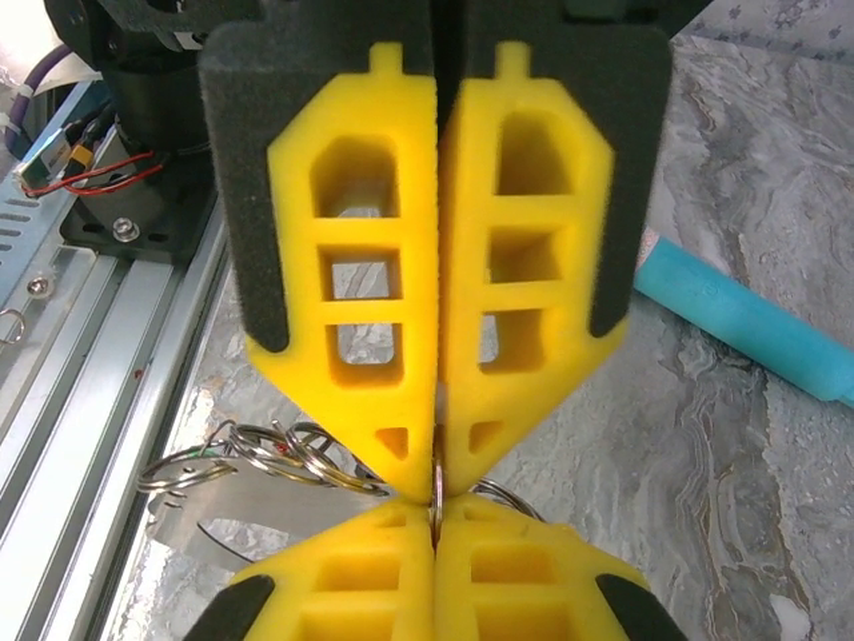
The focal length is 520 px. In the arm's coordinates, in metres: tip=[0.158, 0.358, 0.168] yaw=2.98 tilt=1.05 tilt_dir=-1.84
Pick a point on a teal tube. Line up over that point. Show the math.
Teal tube: at (671, 277)
Going straight down, the gripper lands at: (434, 518)
Gap right in the image ≈ 0.162 m
Gap up in the image ≈ 0.165 m
Image right, in the arm's axes = (cos(yaw), sin(yaw)) = (cos(2.98), sin(2.98)) = (-0.987, 0.161)
Image up, in the arm's axes = (-sin(yaw), cos(yaw)) = (-0.161, -0.987)
Move = gap right × image right + gap up × image up = 0.162 × (-0.987, 0.161) + 0.165 × (-0.161, -0.987) = (-0.186, -0.137) m
Target = tip + move = (0.158, 0.358) + (-0.186, -0.137) = (-0.028, 0.221) m
Length of the move = √((-0.186)² + (-0.137)²) = 0.231 m
Lined up to begin with (within 0.02 m)? 0.231 ≥ 0.02, so no
